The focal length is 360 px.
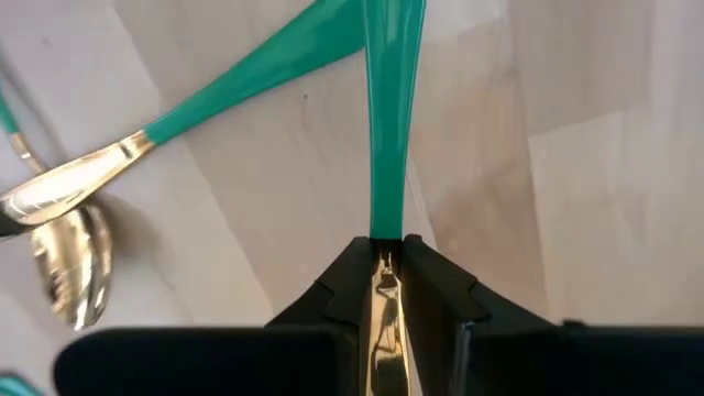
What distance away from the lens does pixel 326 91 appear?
0.481ft

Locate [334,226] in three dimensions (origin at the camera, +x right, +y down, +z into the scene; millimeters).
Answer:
(-8, 14, 171)

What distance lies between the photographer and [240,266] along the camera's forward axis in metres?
0.18

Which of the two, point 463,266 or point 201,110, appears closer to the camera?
point 201,110

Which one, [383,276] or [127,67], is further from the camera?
[127,67]

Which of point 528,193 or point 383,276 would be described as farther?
point 528,193

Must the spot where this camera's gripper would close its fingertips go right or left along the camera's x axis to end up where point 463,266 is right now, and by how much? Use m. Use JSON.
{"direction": "right", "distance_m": 0.045}

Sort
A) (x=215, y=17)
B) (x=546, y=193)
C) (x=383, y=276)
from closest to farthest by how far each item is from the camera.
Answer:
(x=383, y=276) < (x=215, y=17) < (x=546, y=193)

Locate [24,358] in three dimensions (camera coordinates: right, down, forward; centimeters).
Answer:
(-20.3, 10.0, 22.1)

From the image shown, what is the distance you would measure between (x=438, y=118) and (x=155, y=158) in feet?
0.42

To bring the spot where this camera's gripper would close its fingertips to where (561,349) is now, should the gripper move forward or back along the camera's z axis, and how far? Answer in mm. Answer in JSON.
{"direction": "back", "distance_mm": 72}

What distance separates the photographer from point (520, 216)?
16.3 centimetres

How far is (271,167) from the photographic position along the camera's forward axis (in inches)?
6.34

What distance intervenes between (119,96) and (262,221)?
0.08m

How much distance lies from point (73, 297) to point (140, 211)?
0.05 meters

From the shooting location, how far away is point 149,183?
0.549 ft

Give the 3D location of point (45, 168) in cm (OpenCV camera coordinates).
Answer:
(-14.4, -1.3, 16.7)

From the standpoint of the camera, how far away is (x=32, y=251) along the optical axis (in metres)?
0.19

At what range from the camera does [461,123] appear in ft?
0.49

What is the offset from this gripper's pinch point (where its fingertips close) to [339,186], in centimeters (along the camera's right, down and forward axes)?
(-1.6, -2.3, 5.4)

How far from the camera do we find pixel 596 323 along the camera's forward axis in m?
0.18

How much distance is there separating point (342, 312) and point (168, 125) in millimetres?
128

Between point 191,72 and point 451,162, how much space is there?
115 mm

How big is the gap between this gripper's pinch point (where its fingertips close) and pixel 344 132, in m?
0.07

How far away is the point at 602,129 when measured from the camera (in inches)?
5.75

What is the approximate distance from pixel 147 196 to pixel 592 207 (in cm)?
20.6

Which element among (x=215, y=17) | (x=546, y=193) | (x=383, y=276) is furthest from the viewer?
(x=546, y=193)
